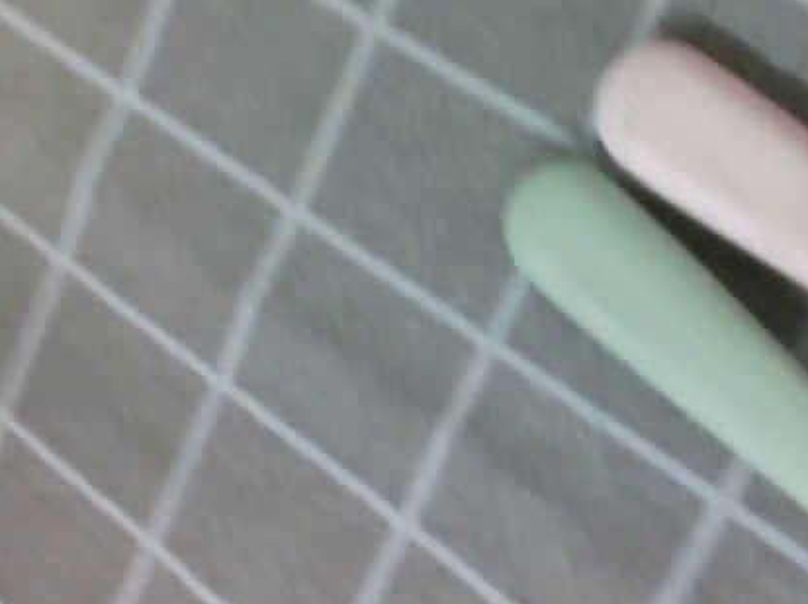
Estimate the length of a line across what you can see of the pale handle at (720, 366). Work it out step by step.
Real size ≈ 2.0 cm
Endpoints: (682, 409), (758, 325)
Size in the image = sqrt((758 - 682)^2 + (409 - 325)^2) = 113 px
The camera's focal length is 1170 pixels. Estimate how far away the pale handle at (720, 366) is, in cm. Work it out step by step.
Depth = focal length * real size / size in the image = 1170 * 2.0 / 113 = 20.7 cm
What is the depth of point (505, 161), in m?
0.228
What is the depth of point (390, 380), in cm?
23.7
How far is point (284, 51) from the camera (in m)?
0.251
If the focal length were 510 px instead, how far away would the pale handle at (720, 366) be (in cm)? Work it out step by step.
Depth = focal length * real size / size in the image = 510 * 2.0 / 113 = 9.0 cm
